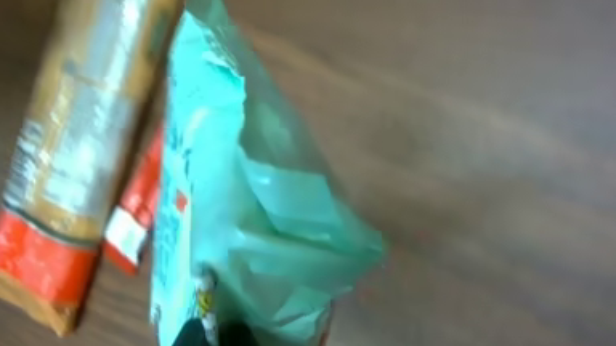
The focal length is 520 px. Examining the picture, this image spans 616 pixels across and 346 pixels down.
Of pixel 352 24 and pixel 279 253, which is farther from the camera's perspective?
pixel 352 24

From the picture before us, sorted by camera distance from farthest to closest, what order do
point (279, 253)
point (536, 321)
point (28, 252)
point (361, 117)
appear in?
point (28, 252) > point (361, 117) > point (536, 321) > point (279, 253)

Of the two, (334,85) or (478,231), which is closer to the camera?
(478,231)

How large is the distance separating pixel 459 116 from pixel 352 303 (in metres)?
0.113

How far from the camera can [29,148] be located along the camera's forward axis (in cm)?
32.0

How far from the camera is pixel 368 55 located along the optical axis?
29.1cm

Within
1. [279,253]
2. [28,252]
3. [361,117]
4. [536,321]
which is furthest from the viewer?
[28,252]

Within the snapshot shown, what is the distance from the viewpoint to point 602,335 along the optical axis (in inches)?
10.11

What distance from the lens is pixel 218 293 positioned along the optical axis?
83 mm

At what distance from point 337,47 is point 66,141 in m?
0.176

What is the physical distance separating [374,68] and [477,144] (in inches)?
2.60

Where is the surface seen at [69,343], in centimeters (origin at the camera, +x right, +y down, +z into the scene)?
(-16.4, 11.9, 34.1)

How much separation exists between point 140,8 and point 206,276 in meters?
0.260

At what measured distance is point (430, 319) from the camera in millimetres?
277

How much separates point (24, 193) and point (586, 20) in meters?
0.330

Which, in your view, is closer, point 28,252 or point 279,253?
point 279,253

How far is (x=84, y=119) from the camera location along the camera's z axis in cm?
30.6

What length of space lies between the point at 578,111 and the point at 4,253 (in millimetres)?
343

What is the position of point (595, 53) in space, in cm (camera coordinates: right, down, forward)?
(13.1, -5.6, 26.2)

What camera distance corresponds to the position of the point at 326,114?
0.973 ft

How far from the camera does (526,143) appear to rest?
268mm

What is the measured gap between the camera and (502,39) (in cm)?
27.3

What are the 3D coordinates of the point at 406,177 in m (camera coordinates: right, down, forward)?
(0.050, 0.002, 0.283)
